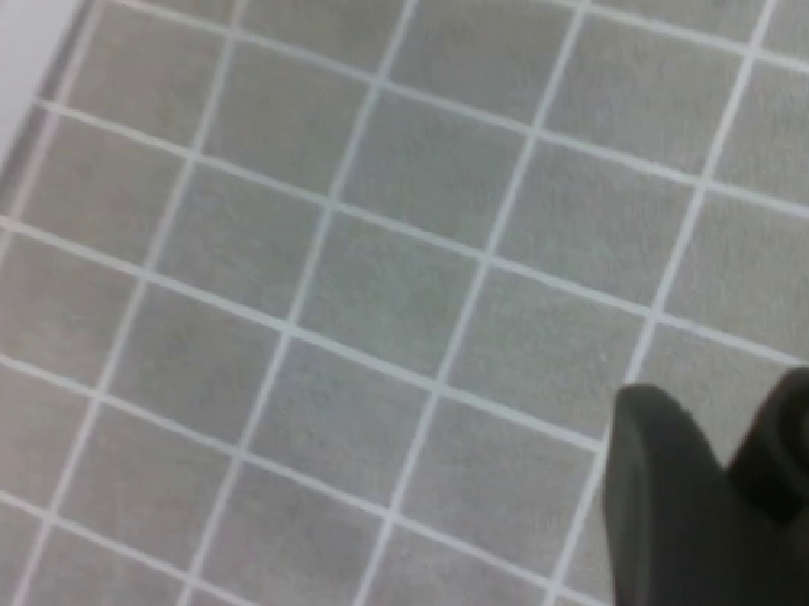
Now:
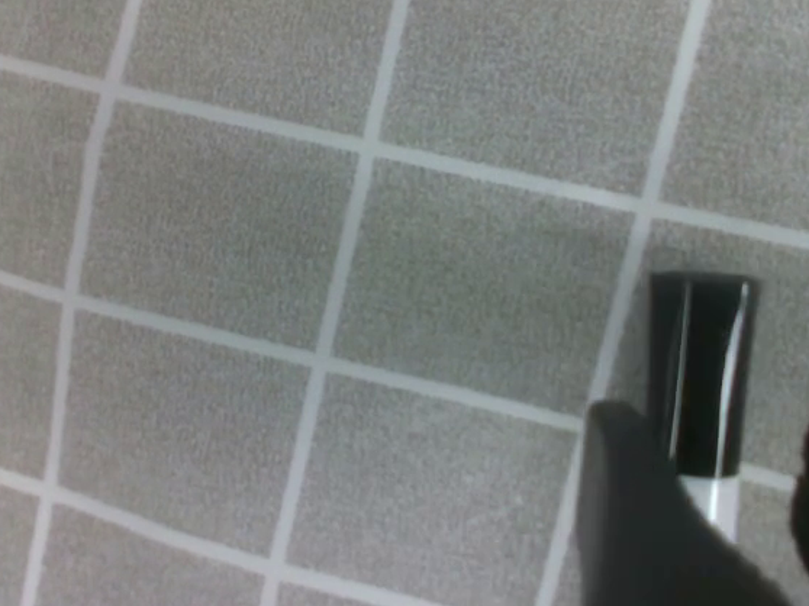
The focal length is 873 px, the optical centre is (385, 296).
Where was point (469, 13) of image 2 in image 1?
[607, 61]
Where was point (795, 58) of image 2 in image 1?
[798, 107]
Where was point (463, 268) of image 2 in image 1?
[585, 209]
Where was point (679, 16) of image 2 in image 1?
[732, 76]
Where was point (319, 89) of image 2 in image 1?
[509, 94]
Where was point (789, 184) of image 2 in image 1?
[789, 178]
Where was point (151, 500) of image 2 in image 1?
[362, 337]
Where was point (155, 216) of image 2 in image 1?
[394, 160]
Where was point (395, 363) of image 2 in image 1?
[534, 263]
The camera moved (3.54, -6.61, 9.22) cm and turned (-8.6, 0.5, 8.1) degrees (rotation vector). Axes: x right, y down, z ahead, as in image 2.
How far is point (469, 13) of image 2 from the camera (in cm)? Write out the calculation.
Match in image 1: (607, 61)
Lens distortion: small
With the camera's turn undone = (607, 61) rotated by (8.6, -0.5, -8.1) degrees = (564, -116)
Shift in y = -116 - 13 = -129 px
Pixels from centre = -116 - 296 = -412 px
Depth = (focal length * move down - pixels from centre * move ahead) / shift = (873 * (-6.61) - (-412) * 9.22) / (-129) = (-5770.53 - (-3798.64)) / (-129) = -1971.89 / (-129) = 15.3 cm
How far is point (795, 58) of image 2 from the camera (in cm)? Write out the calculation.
Match in image 1: (798, 107)
Lens distortion: small
With the camera's turn undone = (798, 107) rotated by (8.6, -0.5, -8.1) degrees = (768, -94)
Shift in y = -94 - 58 = -152 px
Pixels from centre = -94 - 296 = -390 px
Depth = (focal length * move down - pixels from centre * move ahead) / shift = (873 * (-6.61) - (-390) * 9.22) / (-152) = (-5770.53 - (-3595.8)) / (-152) = -2174.73 / (-152) = 14.3 cm
